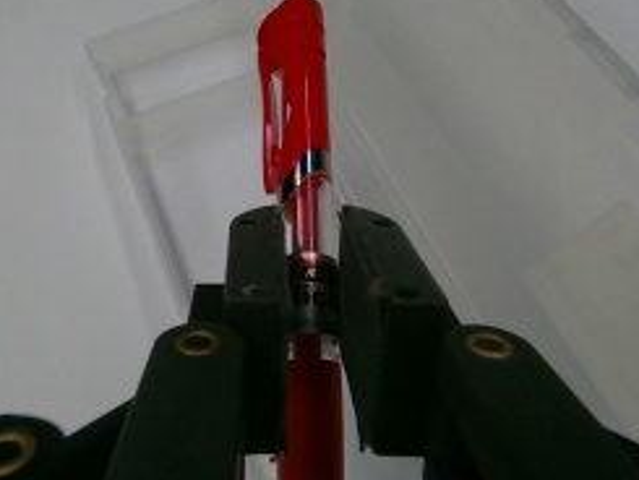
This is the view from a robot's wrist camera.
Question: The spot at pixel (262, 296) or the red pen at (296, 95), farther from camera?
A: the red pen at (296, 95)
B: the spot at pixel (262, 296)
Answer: A

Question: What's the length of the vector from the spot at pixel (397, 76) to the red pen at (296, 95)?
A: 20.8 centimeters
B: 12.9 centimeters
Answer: B

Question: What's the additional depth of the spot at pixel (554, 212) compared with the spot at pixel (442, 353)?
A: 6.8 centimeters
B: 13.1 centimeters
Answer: B

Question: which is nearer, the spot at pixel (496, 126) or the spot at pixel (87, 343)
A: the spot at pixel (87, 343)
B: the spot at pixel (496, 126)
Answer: A

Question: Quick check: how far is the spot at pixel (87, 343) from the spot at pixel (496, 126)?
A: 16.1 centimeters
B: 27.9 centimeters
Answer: A

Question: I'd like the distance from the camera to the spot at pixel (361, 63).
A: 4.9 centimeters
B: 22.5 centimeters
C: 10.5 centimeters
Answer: B

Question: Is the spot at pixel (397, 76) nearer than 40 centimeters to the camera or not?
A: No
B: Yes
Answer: B

